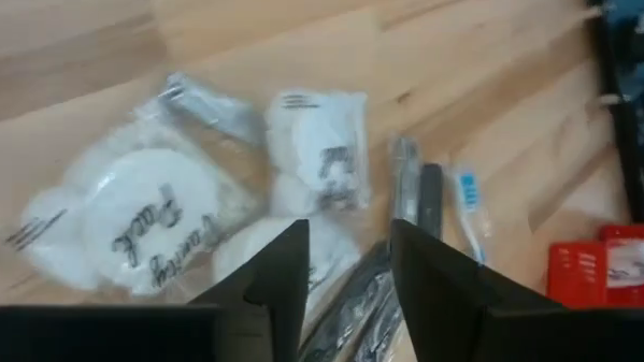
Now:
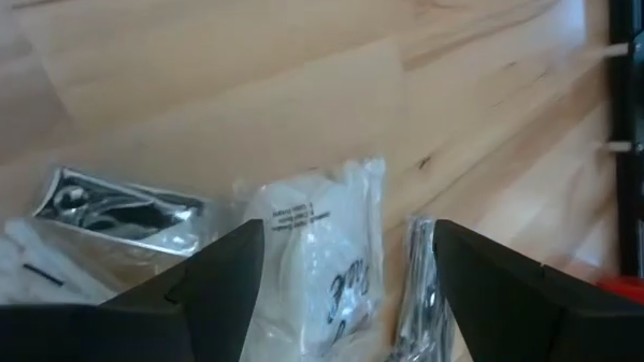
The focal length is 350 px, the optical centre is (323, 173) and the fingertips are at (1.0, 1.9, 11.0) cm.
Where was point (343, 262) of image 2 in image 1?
[330, 142]
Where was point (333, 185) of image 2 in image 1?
[321, 94]
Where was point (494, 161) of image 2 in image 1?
[470, 103]
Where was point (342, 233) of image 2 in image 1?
[329, 124]
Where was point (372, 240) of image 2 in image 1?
[356, 139]
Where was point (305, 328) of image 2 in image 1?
[308, 178]
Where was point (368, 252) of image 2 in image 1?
[351, 147]
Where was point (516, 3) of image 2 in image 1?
out of view
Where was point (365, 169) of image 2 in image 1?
[350, 96]
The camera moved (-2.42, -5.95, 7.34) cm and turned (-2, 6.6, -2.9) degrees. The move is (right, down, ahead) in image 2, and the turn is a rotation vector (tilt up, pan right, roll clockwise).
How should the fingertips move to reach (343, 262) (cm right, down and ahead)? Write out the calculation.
Match in image 1: (330, 142)
Lens distortion: small
Corrected for the turn = (330, 142) rotated by (2, -6.6, 2.9) degrees = (291, 129)
Disparity in y = 129 - 262 = -133 px
Pixels from centre = 129 - 173 = -44 px
Depth = (focal length * move down - pixels from centre * move ahead) / disparity = (350 * (-5.95) - (-44) * 7.34) / (-133) = (-2082.5 - (-322.96)) / (-133) = -1759.54 / (-133) = 13.2 cm
Right of the camera = (x - centre x) * depth / focal length = (343 - 323) * 13.2 / 350 = 0.8 cm
Down from the camera = (y - centre y) * depth / focal length = (262 - 173) * 13.2 / 350 = 3.4 cm
From the fingertips = (right, down, depth) - fingertips = (0.8, 3.4, 13.2) - (1.0, 1.9, 11.0) = (-0.2, 1.5, 2.2) cm
Between the fingers? no
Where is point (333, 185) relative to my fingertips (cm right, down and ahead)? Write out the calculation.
Match in image 1: (321, 94)
Lens distortion: small
Corrected for the turn = (321, 94) rotated by (2, -6.6, 2.9) degrees = (285, 79)
Disparity in y = 79 - 185 = -106 px
Pixels from centre = 79 - 173 = -94 px
Depth = (focal length * move down - pixels from centre * move ahead) / disparity = (350 * (-5.95) - (-94) * 7.34) / (-106) = (-2082.5 - (-689.96)) / (-106) = -1392.54 / (-106) = 13.1 cm
Right of the camera = (x - centre x) * depth / focal length = (333 - 323) * 13.1 / 350 = 0.4 cm
Down from the camera = (y - centre y) * depth / focal length = (185 - 173) * 13.1 / 350 = 0.4 cm
From the fingertips = (right, down, depth) - fingertips = (0.4, 0.4, 13.1) - (1.0, 1.9, 11.0) = (-0.6, -1.5, 2.1) cm
Between the fingers? no
